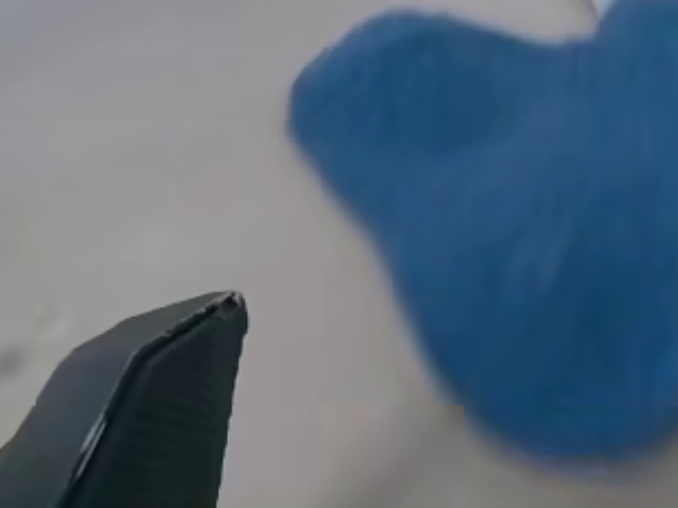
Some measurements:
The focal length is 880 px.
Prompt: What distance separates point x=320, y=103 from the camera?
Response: 22.9 centimetres

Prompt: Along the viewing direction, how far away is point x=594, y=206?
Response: 15.9 centimetres

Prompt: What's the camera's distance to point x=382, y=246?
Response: 18.9 centimetres

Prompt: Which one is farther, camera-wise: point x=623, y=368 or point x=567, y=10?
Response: point x=567, y=10

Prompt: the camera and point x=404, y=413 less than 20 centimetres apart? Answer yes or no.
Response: yes

